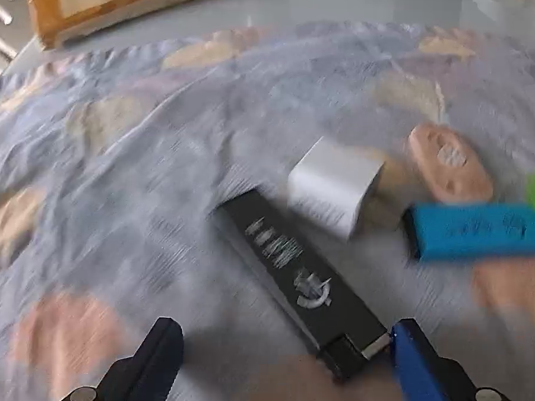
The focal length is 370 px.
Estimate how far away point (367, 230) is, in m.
0.15
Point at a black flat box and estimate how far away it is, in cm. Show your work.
Position in the image: (297, 278)
Endpoints: (275, 301), (324, 258)
Apparent size = √((324 − 275)² + (301 − 258)²) = 65 px
Actual size ≈ 2.3 cm
Depth = focal length × actual size ÷ apparent size = 370 × 2.3 ÷ 65 = 13.1 cm
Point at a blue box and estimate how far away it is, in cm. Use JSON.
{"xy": [481, 231], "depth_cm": 13.5}
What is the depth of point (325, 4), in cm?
30.0
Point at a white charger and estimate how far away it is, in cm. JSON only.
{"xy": [335, 186], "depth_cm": 13.1}
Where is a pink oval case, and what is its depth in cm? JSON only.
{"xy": [451, 165], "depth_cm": 15.8}
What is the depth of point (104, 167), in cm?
17.0
